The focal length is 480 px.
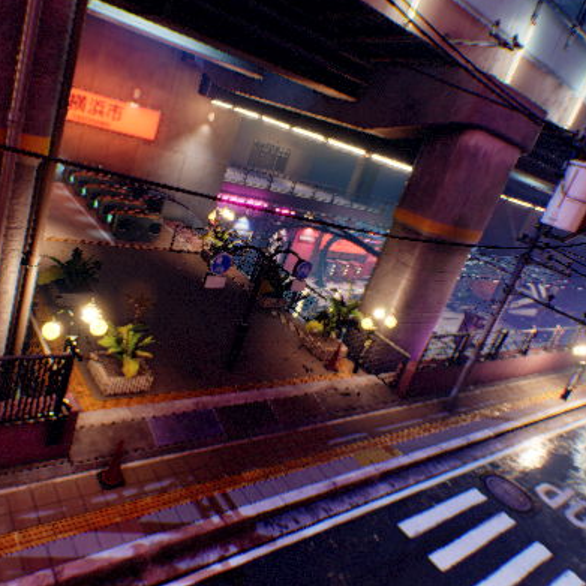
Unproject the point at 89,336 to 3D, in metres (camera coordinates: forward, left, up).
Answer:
(11.54, 5.07, -1.05)

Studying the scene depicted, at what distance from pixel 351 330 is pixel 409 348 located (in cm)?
269

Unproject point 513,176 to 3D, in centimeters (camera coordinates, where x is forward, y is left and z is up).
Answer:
(3562, -1571, 857)

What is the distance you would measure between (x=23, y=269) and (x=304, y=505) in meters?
7.04

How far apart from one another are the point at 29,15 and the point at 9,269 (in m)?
3.88

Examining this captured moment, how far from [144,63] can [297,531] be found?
22.8 metres

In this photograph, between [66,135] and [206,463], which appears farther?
[66,135]

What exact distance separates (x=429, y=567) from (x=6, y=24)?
11267 mm

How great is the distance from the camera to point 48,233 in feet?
54.7

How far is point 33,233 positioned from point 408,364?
10.9 meters

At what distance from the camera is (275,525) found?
890cm

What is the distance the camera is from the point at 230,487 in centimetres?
901

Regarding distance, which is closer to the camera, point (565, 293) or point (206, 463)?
point (206, 463)

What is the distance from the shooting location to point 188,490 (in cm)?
857

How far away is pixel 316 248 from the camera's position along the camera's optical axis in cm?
4418

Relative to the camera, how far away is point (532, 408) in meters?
17.8

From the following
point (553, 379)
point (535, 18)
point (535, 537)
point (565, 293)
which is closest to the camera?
point (535, 537)

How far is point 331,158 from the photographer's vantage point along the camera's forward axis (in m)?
68.4

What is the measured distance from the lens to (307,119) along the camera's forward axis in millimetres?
19525

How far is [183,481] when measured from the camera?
8.74 meters

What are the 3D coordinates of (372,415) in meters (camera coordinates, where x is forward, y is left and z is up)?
(13.34, -2.06, -3.25)

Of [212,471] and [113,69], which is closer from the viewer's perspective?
[212,471]

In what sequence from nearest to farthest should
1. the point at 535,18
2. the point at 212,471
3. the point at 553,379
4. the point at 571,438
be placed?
the point at 212,471, the point at 535,18, the point at 571,438, the point at 553,379
